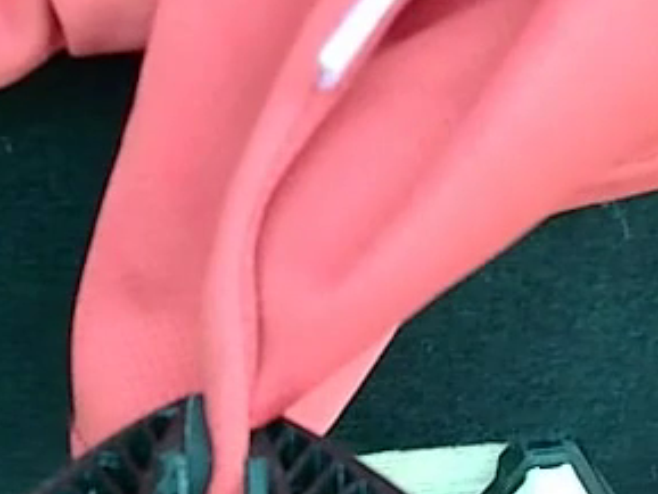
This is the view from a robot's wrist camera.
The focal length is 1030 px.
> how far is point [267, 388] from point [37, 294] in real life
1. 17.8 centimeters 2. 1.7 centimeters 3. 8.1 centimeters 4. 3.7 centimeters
3
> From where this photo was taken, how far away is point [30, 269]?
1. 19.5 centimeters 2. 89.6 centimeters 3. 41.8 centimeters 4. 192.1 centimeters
1
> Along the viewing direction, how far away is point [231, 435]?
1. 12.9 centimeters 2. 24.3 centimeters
1
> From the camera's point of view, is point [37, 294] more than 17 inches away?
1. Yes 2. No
2
